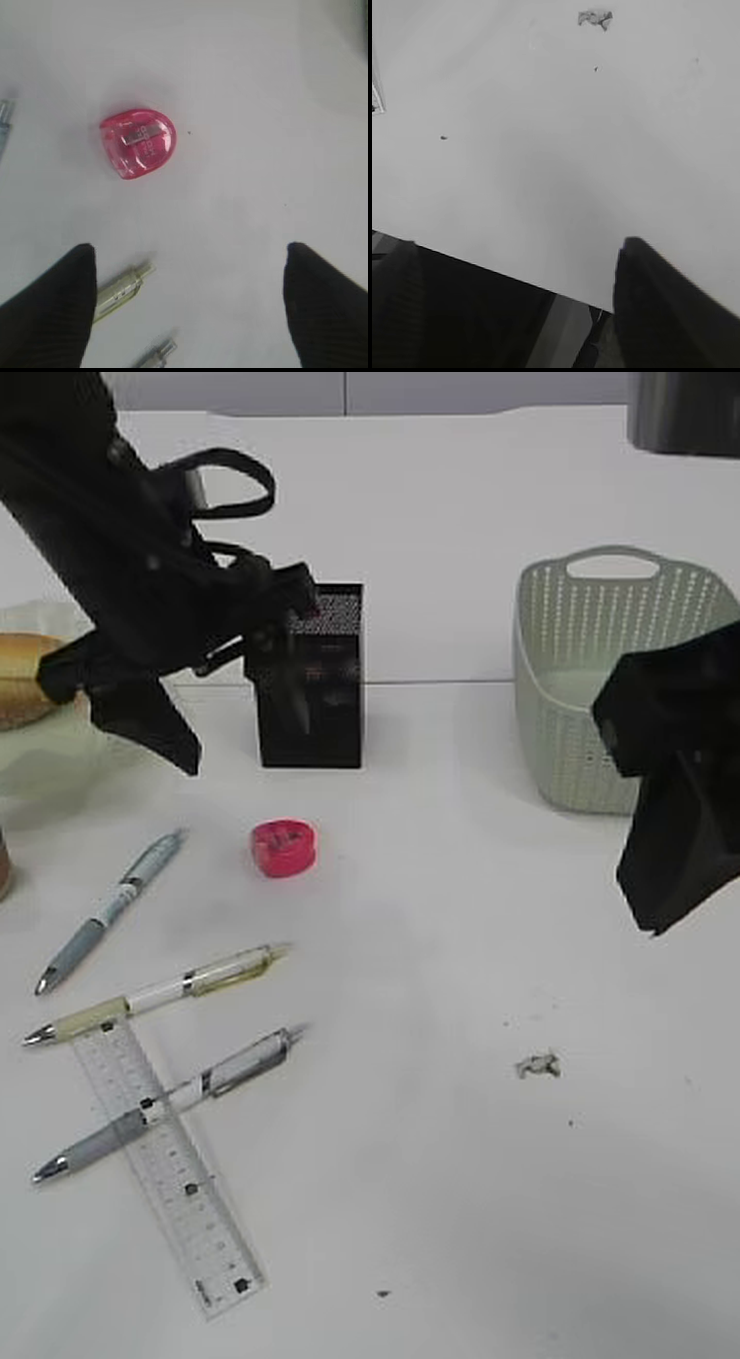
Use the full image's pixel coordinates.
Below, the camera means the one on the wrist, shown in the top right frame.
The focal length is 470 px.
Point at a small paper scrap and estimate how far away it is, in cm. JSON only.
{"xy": [596, 17], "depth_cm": 33.2}
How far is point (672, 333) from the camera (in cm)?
8.1
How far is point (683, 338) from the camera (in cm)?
7.6
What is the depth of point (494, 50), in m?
0.347
